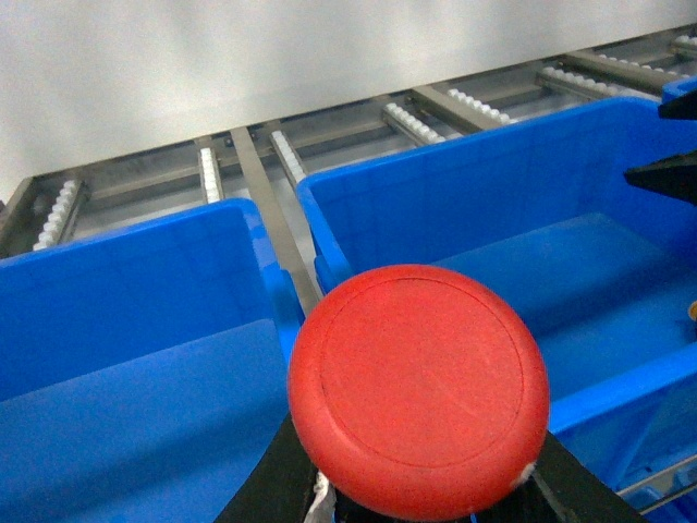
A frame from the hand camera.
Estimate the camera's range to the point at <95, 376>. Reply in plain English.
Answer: Estimated at 475 millimetres.
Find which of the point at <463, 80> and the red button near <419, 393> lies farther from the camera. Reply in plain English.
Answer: It's the point at <463, 80>.
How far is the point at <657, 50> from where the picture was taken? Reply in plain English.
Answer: It's about 1226 millimetres away.
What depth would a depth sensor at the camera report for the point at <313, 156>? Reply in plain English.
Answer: 1057 millimetres or so.
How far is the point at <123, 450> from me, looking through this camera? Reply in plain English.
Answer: It's roughly 413 millimetres from the lens.
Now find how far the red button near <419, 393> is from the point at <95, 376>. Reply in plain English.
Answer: approx 515 millimetres
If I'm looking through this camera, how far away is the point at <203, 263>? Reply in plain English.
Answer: Close to 443 millimetres.
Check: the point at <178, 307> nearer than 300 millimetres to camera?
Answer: no
